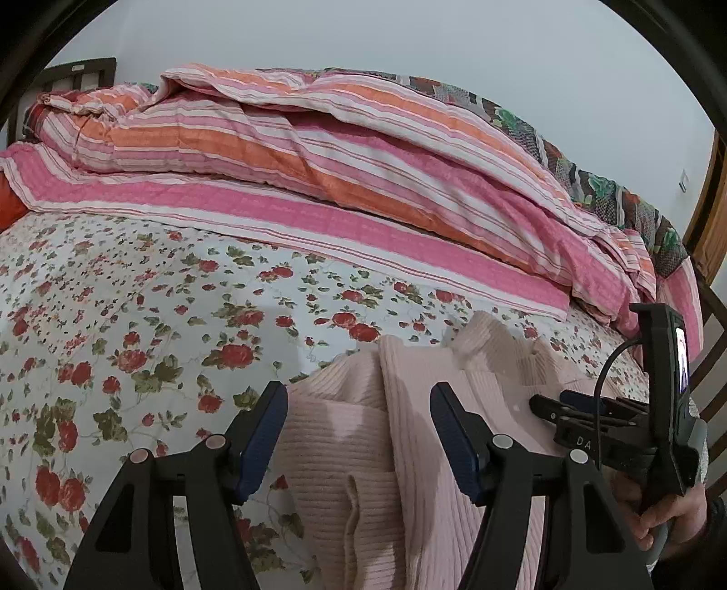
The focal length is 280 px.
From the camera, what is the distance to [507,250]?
0.380 metres

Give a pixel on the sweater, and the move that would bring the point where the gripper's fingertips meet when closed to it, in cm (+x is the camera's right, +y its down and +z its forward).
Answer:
(409, 499), offset (2.1, 4.3, -3.3)

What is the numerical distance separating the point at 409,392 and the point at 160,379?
151 mm

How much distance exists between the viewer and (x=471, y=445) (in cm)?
7.5

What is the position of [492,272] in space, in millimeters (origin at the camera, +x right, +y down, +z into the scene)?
(194, -62, 372)

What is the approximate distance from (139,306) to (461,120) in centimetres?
45.0

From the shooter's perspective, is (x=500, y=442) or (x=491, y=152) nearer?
(x=500, y=442)

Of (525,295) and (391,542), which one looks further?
(525,295)

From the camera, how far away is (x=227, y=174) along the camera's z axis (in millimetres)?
332

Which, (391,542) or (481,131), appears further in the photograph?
(481,131)

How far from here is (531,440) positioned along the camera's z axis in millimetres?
170

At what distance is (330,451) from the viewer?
115 mm

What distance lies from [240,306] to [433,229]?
0.287 metres

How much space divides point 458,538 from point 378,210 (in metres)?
0.365

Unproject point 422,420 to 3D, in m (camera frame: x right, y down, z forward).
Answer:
(0.033, 0.055, 0.138)

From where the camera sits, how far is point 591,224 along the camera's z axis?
0.364m

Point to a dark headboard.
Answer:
[82,73]

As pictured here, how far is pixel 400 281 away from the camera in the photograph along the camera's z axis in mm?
311

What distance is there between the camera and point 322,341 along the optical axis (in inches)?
8.17
